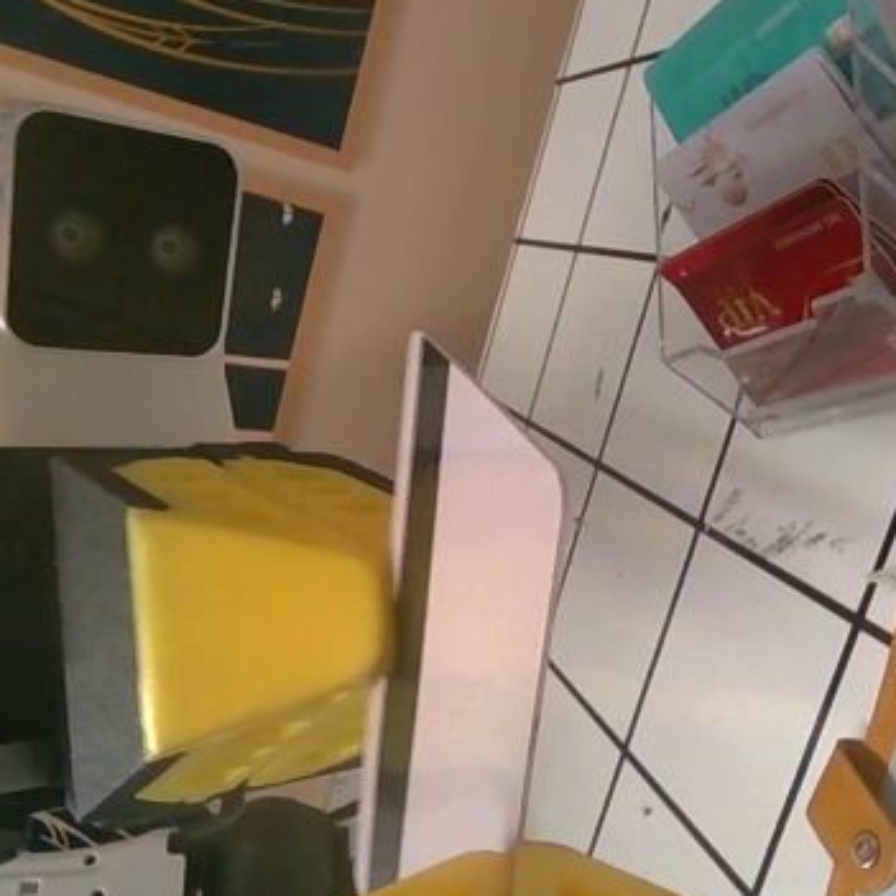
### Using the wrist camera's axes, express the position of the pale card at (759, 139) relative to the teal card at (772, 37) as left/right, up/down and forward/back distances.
Left by 0.3 cm, then down by 2.9 cm, then forward by 0.5 cm

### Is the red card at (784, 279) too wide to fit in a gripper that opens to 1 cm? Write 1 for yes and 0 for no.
1

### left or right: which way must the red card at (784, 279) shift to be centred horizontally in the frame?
Left

